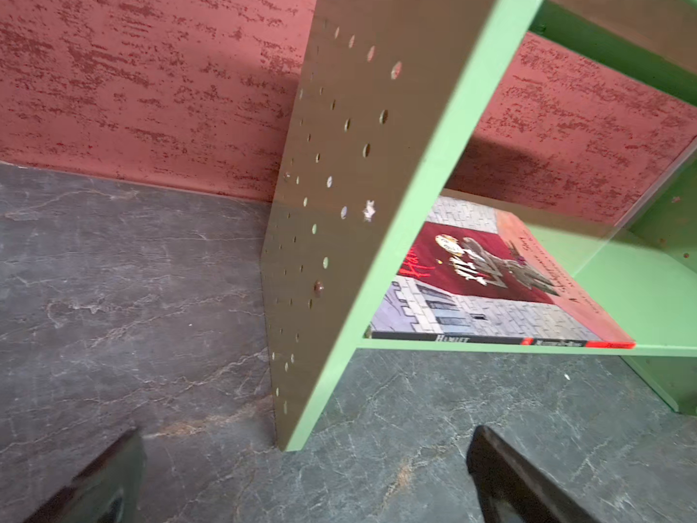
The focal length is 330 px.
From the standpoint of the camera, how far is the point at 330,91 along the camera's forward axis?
19.5 centimetres

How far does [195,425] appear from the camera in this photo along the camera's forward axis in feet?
0.711

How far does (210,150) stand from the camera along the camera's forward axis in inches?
17.08

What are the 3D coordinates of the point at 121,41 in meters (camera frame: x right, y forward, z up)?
(-0.252, 0.332, 0.228)

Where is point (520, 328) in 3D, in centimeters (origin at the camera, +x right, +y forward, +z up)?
(9.6, 20.3, -3.6)

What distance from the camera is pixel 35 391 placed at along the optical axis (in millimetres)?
190

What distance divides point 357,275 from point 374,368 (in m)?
0.193

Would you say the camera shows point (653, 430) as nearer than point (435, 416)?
No

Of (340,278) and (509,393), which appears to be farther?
(509,393)

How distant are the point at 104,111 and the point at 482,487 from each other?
1.599ft

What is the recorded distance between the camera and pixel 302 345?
0.202 meters

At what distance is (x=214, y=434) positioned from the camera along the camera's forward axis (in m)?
0.218

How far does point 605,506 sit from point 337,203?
33.7 centimetres

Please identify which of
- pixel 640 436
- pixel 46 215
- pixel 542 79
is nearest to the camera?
pixel 46 215

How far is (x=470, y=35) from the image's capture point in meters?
0.094

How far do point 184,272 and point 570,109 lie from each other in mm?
637

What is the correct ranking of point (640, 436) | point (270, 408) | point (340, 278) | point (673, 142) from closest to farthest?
point (340, 278)
point (270, 408)
point (640, 436)
point (673, 142)

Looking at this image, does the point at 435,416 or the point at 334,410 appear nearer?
the point at 334,410

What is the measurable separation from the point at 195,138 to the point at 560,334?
0.436 m

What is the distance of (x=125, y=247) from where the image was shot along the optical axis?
0.309 meters

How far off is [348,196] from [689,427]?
0.525m

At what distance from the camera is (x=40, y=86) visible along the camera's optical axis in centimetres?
32.9

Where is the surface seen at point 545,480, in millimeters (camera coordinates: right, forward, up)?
(42, 78, -45)
